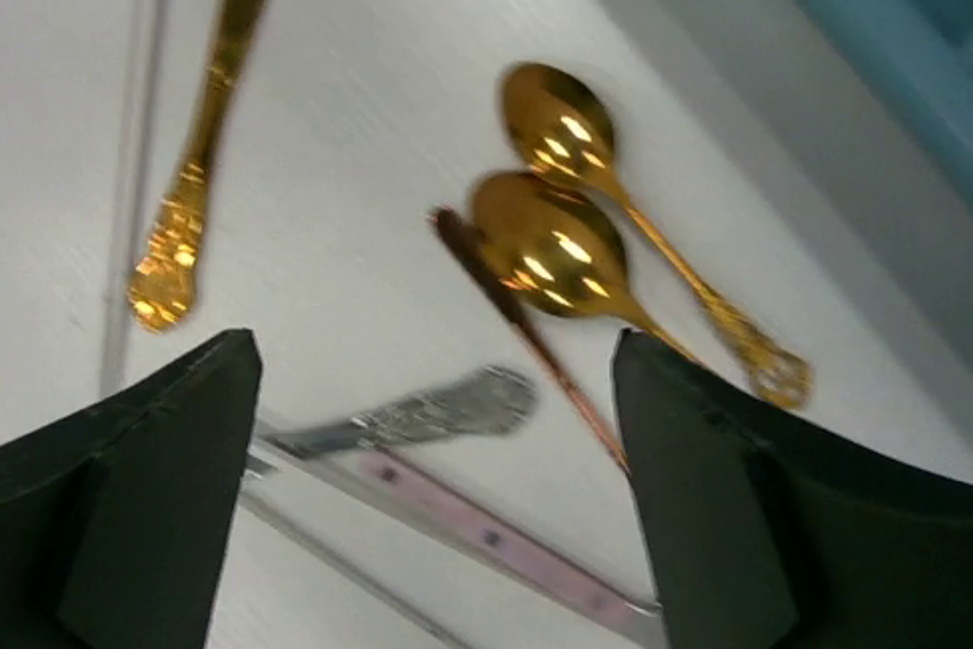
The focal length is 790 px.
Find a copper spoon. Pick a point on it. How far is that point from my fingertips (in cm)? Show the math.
Where the fingertips would meet: at (430, 348), depth: about 14.9 cm
Copper spoon: at (560, 122), depth: about 28.3 cm
Forward = object depth - fingertip depth = 28.3 - 14.9 = 13.4 cm
Right of the fingertips: about 4.7 cm
Down from the fingertips: about -6.2 cm
Straight-line distance = sqrt(forward^2 + right^2 + down^2) = sqrt(13.4^2 + 4.7^2 + (-6.2)^2) = 15.5 cm
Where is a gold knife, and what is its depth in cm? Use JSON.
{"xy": [160, 290], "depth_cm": 30.8}
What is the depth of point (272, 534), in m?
0.31
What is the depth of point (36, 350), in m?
0.32
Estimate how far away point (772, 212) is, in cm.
28.5
